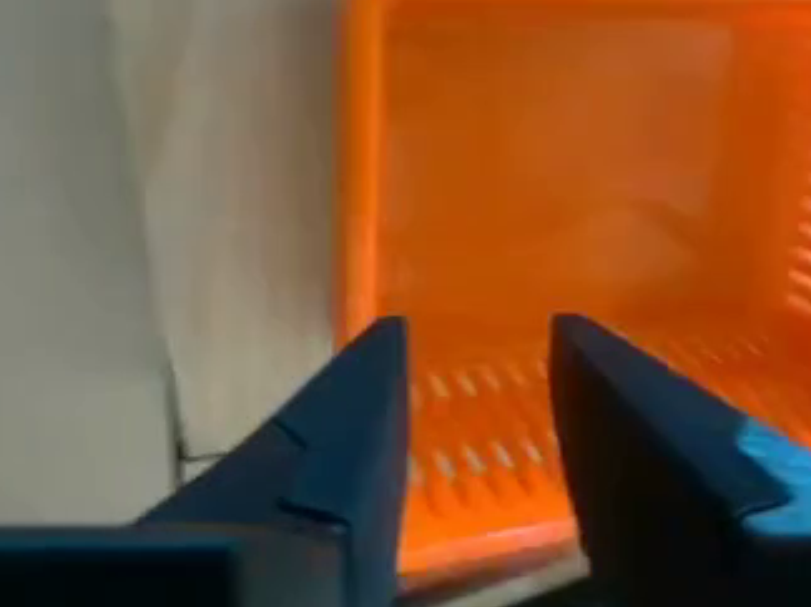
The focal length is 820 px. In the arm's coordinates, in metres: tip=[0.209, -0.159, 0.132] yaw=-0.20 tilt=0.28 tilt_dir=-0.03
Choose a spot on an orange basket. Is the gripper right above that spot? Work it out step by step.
Orange basket: at (704, 226)
Going straight down, the gripper lands at: (346, 165)
Offset right in the picture ≈ 0.117 m
Offset up in the picture ≈ -0.028 m
Picture right, in the arm's axes = (cos(yaw), sin(yaw)) = (cos(-0.20), sin(-0.20)) = (0.980, -0.199)
Picture up, in the arm's axes = (-sin(yaw), cos(yaw)) = (0.199, 0.980)
Move = offset right · picture right + offset up · picture up = 0.117 · (0.980, -0.199) + (-0.028) · (0.199, 0.980) = (0.109, -0.051) m
New position = tip + move = (0.209, -0.159) + (0.109, -0.051) = (0.318, -0.210) m
Length of the move = √(0.109² + (-0.051)²) = 0.120 m
Lined up (within 0.02 m)? 0.120 ≥ 0.02, so no
